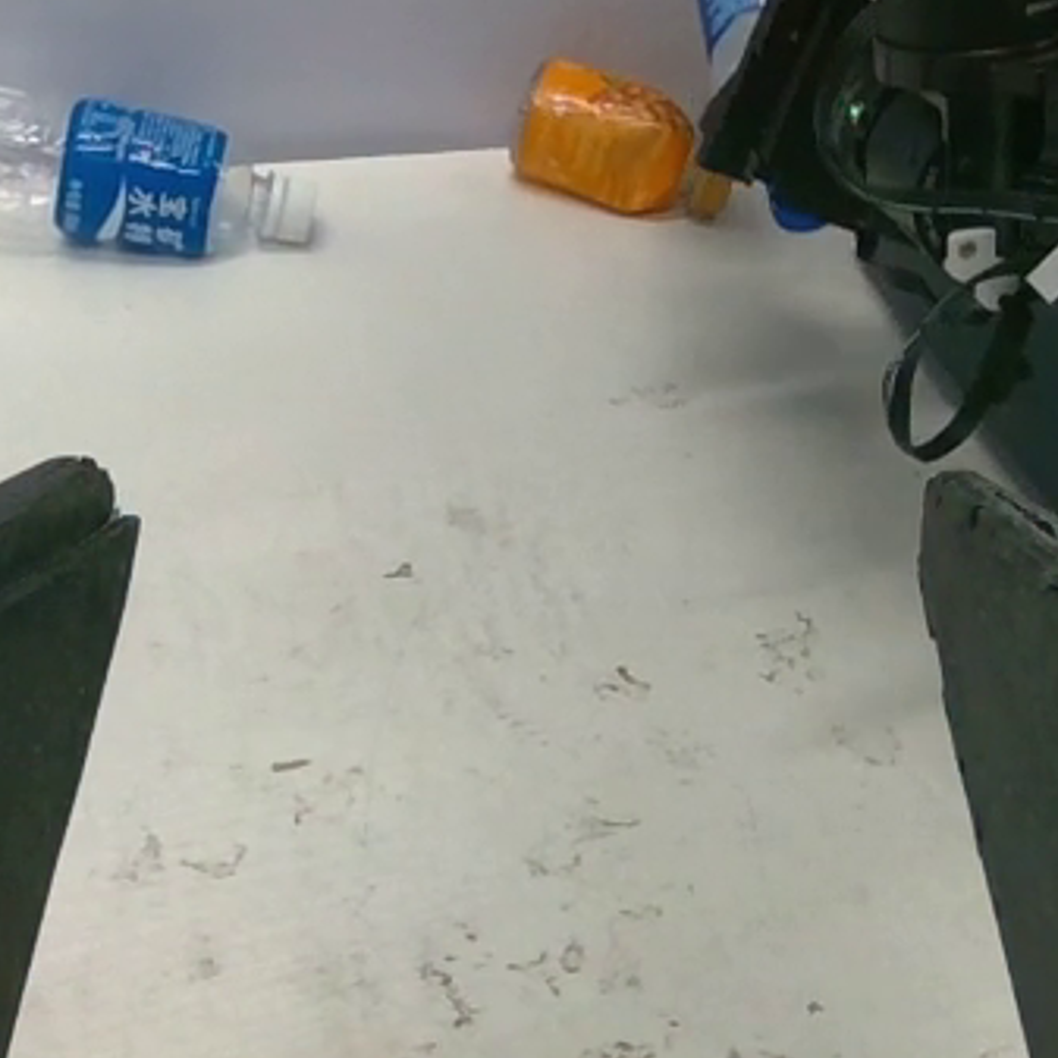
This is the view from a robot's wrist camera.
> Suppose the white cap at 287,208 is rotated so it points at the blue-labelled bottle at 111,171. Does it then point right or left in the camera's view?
left
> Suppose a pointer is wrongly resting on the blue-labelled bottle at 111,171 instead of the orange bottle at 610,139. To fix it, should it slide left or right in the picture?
right
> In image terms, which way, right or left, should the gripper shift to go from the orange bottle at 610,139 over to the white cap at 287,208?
left
